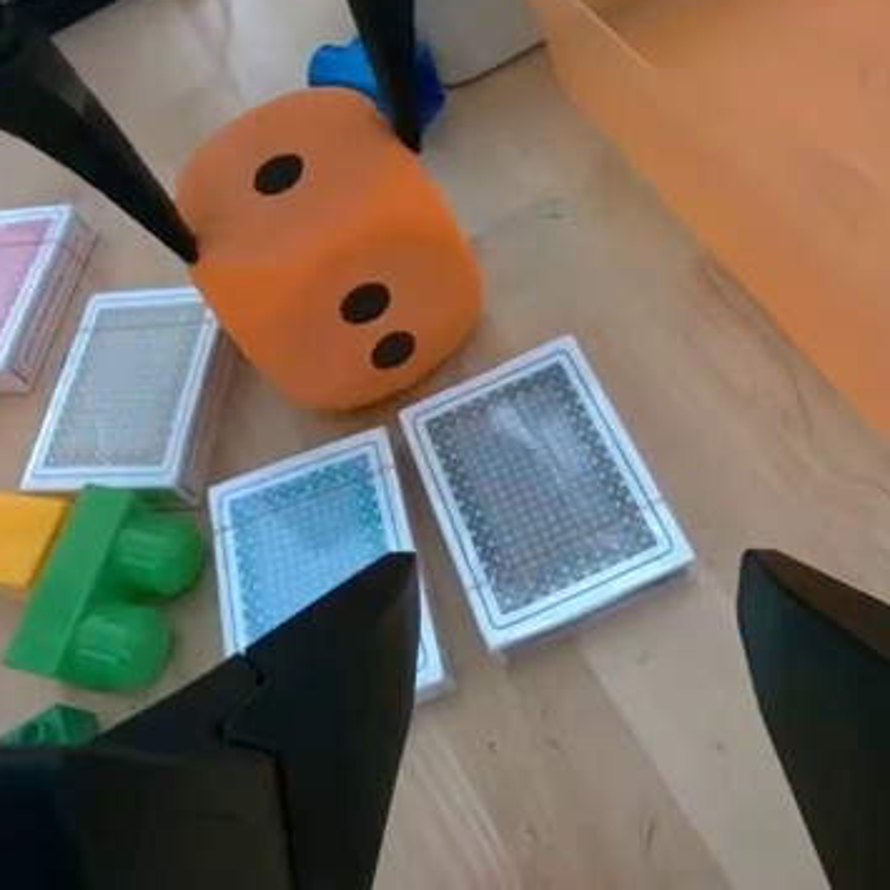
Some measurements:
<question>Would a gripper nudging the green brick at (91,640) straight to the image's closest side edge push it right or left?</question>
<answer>Left.</answer>
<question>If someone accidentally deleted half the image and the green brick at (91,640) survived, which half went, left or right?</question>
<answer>Right.</answer>
